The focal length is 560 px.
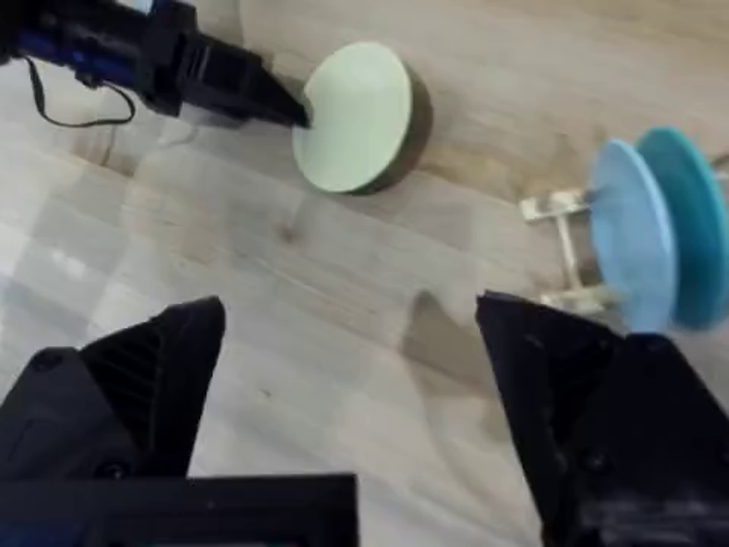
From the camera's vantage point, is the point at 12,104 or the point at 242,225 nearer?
the point at 242,225

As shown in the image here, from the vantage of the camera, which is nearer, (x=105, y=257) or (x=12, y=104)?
(x=105, y=257)

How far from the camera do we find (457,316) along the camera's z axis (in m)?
0.415

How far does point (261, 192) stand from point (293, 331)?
0.120m

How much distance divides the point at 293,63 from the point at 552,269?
0.266 m

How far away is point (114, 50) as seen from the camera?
376 mm

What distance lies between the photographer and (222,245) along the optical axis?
471 millimetres

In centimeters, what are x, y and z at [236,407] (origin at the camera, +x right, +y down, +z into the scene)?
(-10.8, 11.2, 46.3)

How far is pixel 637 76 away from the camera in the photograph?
38.8cm

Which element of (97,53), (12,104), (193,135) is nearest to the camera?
(97,53)

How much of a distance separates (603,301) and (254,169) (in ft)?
0.945

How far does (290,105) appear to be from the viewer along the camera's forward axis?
0.419 meters

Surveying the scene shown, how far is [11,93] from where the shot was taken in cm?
54.3

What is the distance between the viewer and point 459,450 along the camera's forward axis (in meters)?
0.412

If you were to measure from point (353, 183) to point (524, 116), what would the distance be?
0.134m

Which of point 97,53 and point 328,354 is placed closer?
point 97,53

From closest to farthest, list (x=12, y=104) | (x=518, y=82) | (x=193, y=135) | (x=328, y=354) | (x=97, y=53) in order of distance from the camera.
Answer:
1. (x=97, y=53)
2. (x=518, y=82)
3. (x=328, y=354)
4. (x=193, y=135)
5. (x=12, y=104)

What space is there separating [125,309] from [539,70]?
39.8 cm

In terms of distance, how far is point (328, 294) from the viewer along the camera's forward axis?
1.455 feet

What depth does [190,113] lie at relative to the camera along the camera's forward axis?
485mm

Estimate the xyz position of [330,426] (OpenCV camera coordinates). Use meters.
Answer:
(-0.027, 0.120, 0.439)

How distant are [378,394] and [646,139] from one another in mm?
251

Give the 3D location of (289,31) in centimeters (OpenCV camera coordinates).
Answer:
(-6.3, -20.4, 46.2)
